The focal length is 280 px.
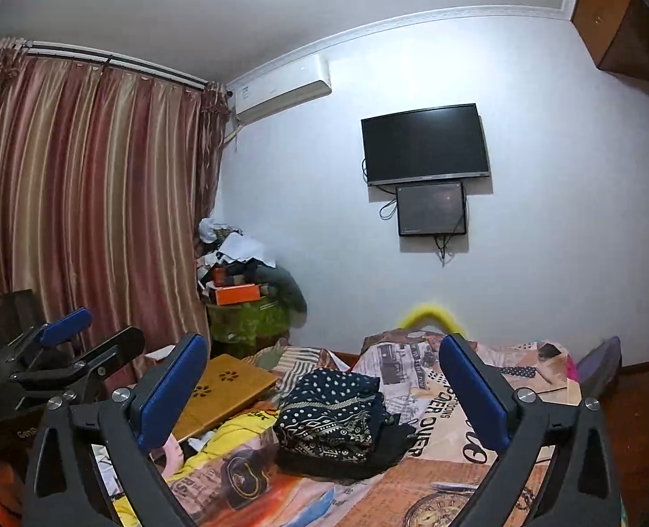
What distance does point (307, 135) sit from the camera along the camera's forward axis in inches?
73.07

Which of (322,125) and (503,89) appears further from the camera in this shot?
(322,125)

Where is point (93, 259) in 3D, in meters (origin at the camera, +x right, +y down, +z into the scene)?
(-1.380, -0.018, 1.223)

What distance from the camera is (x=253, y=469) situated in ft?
1.525

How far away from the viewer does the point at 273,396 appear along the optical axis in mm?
945

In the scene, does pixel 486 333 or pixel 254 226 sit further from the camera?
pixel 254 226

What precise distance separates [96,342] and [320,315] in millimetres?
1542

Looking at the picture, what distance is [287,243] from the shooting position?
2.019 meters

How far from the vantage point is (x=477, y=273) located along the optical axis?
143.1 cm

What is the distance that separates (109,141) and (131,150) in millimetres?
200

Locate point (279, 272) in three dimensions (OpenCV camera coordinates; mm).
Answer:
(-301, 63, 1818)

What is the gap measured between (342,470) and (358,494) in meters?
0.076

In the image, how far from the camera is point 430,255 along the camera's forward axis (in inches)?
61.40

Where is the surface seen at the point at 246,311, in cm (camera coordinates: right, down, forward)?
(-49.2, 30.4, 166.8)

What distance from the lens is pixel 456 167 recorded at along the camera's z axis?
53.30 inches

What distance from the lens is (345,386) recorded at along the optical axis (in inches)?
24.53

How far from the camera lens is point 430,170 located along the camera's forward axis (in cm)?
143.1

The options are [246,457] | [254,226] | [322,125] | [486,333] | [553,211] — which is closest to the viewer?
[246,457]

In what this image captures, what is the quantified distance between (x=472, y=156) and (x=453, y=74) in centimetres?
60.2

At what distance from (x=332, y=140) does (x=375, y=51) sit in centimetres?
78.2

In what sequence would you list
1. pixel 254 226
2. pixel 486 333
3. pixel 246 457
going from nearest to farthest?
pixel 246 457 → pixel 486 333 → pixel 254 226

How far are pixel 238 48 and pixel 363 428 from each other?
8.159 ft

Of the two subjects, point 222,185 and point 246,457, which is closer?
point 246,457
